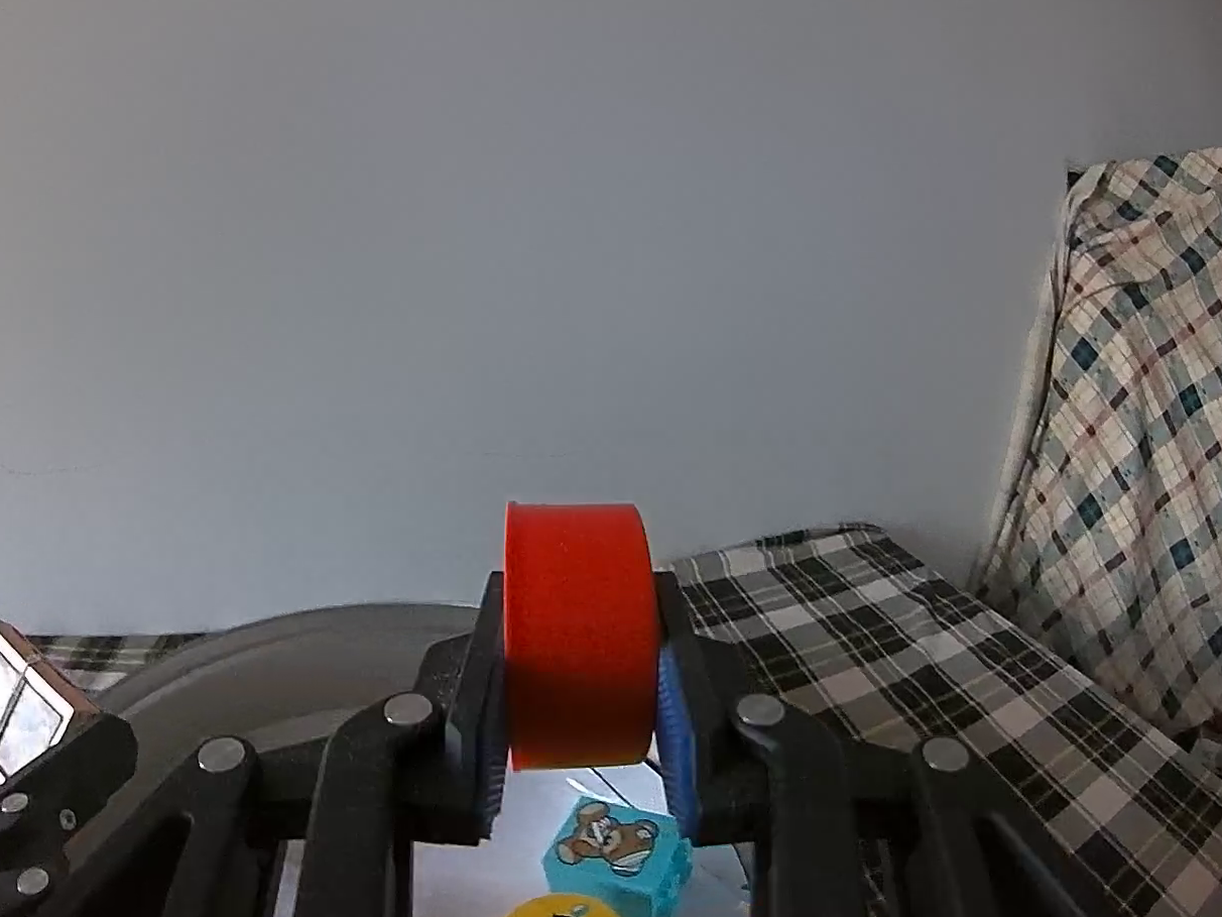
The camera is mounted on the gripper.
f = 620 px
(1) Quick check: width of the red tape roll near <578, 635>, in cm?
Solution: about 2.5 centimetres
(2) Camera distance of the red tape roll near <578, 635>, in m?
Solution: about 0.094 metres
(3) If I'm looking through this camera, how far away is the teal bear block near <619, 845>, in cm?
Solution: about 16.5 centimetres
